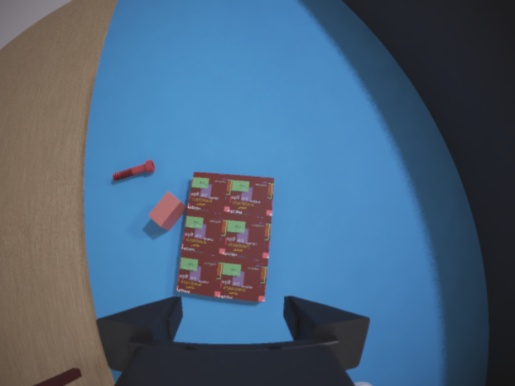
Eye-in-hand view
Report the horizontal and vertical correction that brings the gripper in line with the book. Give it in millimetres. 8mm left, 4mm up.
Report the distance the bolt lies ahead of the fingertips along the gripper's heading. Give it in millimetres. 284mm.
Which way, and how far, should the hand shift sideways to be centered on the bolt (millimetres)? 184mm left.
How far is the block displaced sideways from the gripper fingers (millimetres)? 103mm left.
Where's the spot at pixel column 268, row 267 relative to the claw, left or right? Right.
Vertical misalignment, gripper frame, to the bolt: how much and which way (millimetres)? 117mm up.
